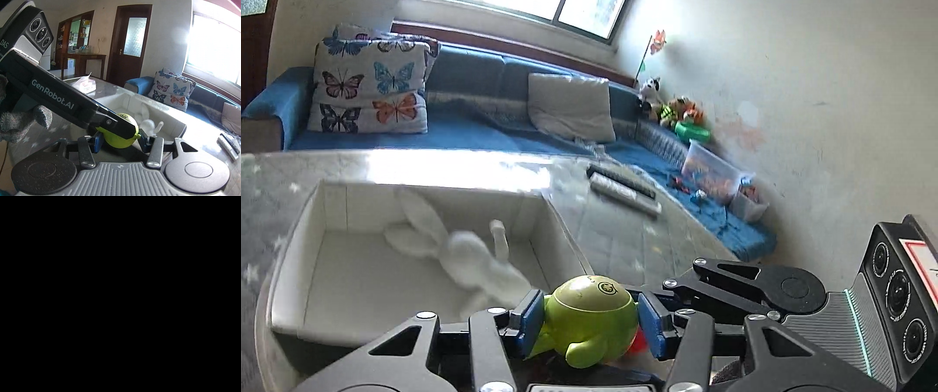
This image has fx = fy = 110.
<question>Report the depth value at the surface at (x=158, y=103).</question>
<answer>Estimated at 23.2 inches.</answer>
<question>What's the depth to the tissue pack located at (x=86, y=84)?</question>
<answer>The camera is 21.4 inches from the tissue pack located at (x=86, y=84).</answer>
<question>What distance is the box located at (x=178, y=123) from the camera at?</question>
<answer>I'd estimate 12.6 inches.</answer>
<question>How much farther from the camera is the surface at (x=152, y=116) than the rabbit located at (x=148, y=124)?</question>
<answer>Roughly 2.8 inches farther from the camera.</answer>
<question>what is distance of the surface at (x=206, y=77) to the camera</question>
<answer>Approximately 70.2 inches.</answer>
<question>Please give distance of the surface at (x=61, y=73) from the tissue pack located at (x=86, y=84).</question>
<answer>approx 96.0 inches</answer>
<question>Seen from the camera, which is farther off, the surface at (x=67, y=26) or the surface at (x=130, y=37)?</question>
<answer>The surface at (x=67, y=26) is farther.</answer>
